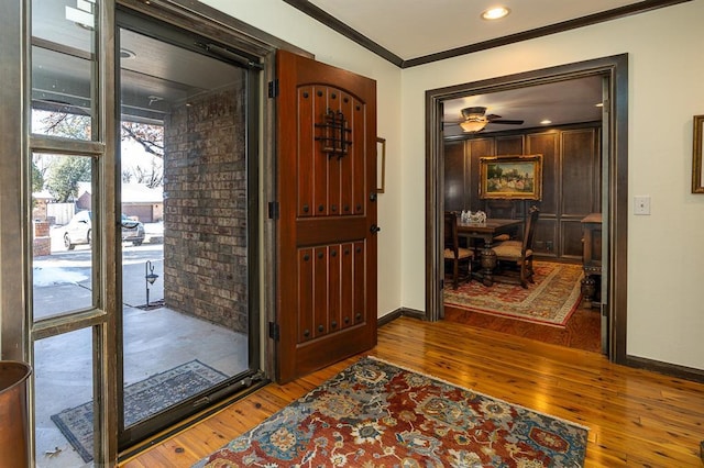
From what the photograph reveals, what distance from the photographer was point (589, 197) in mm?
6566

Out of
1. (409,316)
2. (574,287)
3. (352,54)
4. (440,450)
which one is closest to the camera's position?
(440,450)

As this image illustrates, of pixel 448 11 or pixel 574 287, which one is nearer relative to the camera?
pixel 448 11

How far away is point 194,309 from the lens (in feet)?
8.39

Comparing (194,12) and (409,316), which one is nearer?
(194,12)

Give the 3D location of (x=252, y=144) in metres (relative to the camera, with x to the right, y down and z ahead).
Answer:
(-0.64, -0.57, 2.44)

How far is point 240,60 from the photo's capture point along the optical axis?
2.32 m

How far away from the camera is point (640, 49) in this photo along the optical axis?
260 cm

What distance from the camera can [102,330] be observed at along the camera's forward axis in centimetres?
158

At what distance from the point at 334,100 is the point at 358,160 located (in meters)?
0.45

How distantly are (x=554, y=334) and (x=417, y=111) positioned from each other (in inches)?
93.9

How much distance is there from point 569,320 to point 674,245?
143 centimetres

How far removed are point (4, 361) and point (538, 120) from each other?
23.1 feet

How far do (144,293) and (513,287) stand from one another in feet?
14.6

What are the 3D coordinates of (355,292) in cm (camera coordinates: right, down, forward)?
(3, 44, 286)

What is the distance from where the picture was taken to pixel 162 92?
219 centimetres

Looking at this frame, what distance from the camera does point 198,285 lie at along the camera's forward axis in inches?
102

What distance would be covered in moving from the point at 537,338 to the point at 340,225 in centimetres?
200

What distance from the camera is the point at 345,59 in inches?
118

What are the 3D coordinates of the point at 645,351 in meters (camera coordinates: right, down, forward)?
(2.04, 0.81, 2.65)

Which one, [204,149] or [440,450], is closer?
[440,450]

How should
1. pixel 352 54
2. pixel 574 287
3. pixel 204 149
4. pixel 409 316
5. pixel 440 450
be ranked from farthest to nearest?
pixel 574 287 → pixel 409 316 → pixel 352 54 → pixel 204 149 → pixel 440 450

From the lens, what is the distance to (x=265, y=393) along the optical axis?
2.30 m
